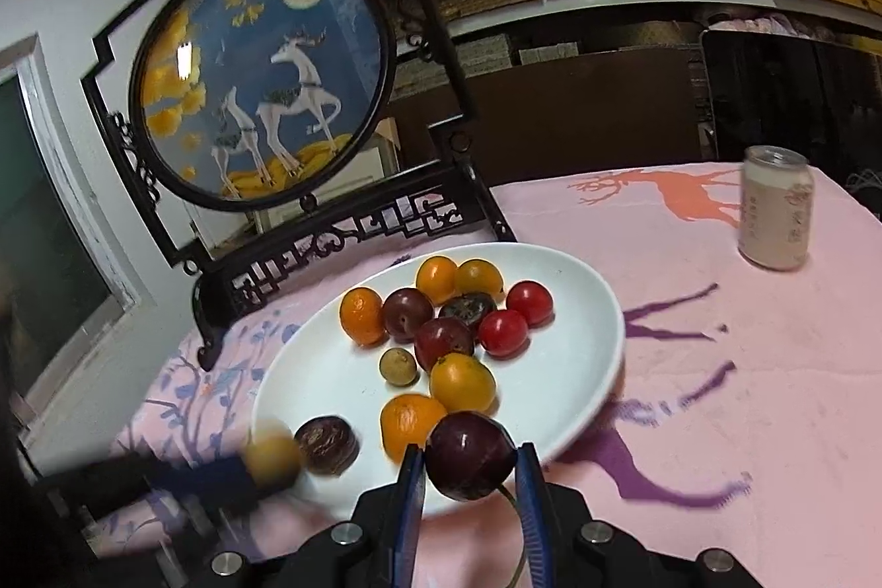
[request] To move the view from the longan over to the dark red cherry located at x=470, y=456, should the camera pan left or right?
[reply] Right.
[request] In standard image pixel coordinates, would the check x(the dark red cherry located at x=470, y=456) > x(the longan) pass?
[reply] Yes.
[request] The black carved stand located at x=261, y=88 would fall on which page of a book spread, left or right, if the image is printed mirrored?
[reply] Right.
